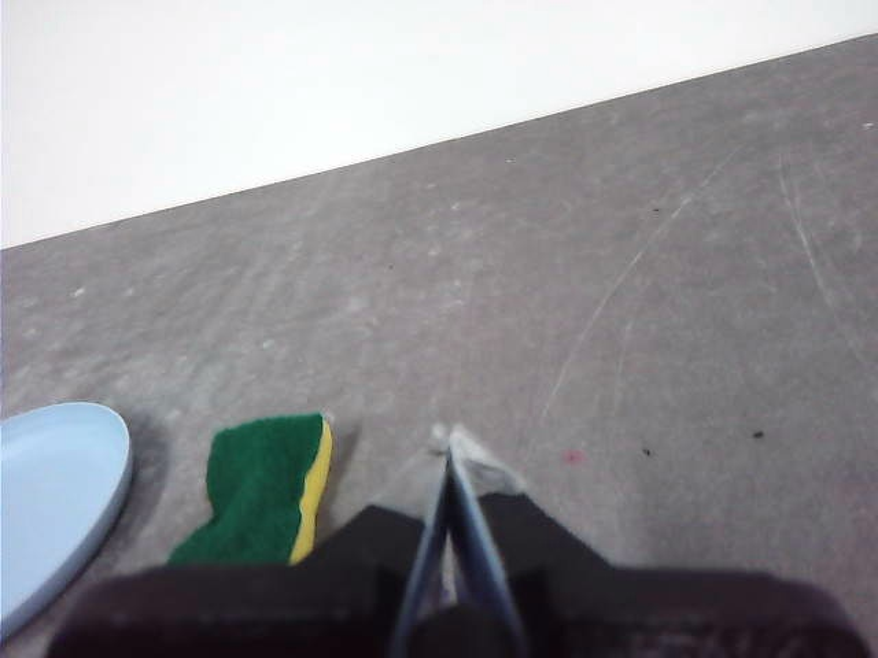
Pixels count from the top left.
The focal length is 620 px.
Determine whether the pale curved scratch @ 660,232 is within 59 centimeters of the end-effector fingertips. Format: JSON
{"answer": true}
